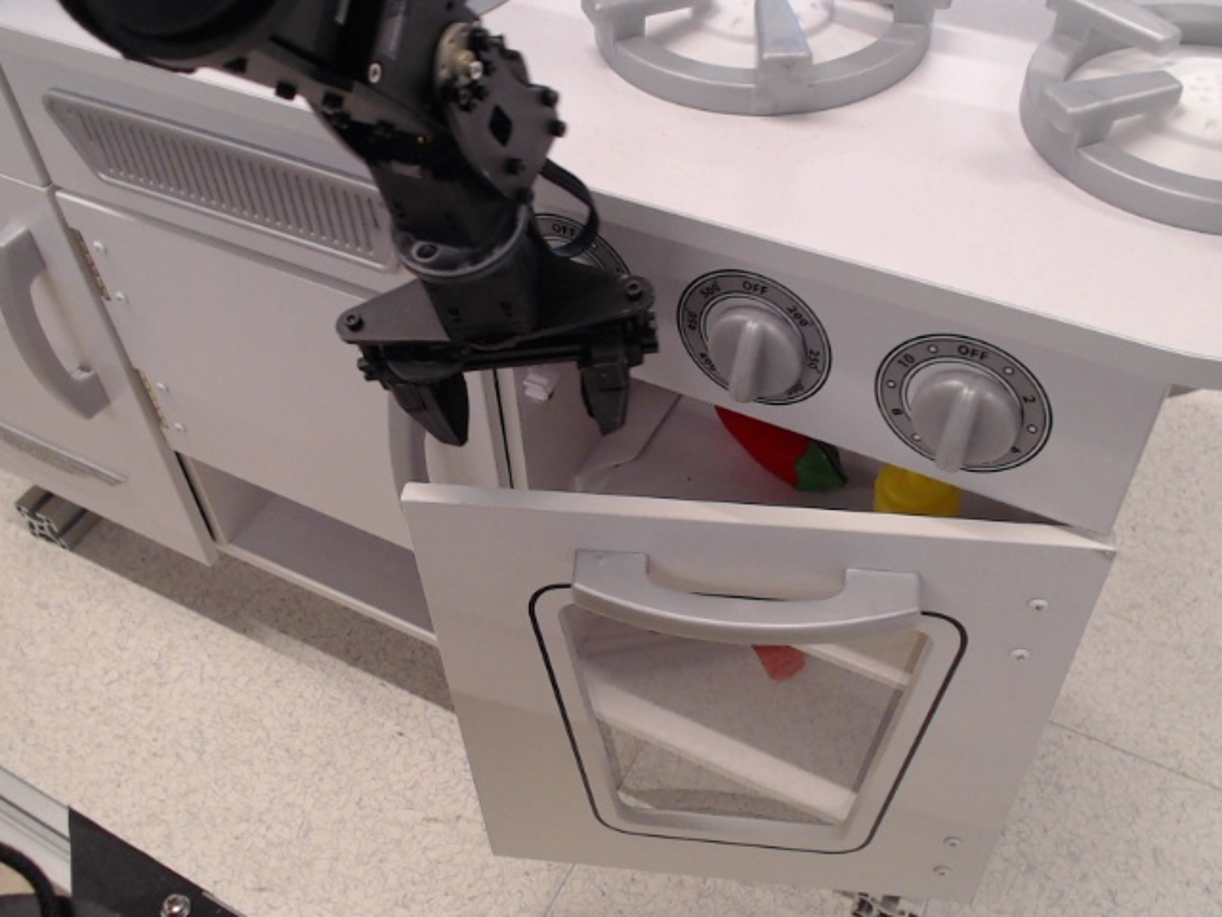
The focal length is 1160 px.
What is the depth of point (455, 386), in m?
0.425
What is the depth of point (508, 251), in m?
0.328
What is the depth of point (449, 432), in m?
0.416
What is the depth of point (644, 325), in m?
0.380
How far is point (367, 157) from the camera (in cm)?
30.4
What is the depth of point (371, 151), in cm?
30.5
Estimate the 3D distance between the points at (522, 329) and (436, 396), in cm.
4.9
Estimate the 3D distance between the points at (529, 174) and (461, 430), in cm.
13.1
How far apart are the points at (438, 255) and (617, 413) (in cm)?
10.2
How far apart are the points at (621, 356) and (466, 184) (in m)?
0.092
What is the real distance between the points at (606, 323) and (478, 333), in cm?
4.2
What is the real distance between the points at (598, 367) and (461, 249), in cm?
7.1
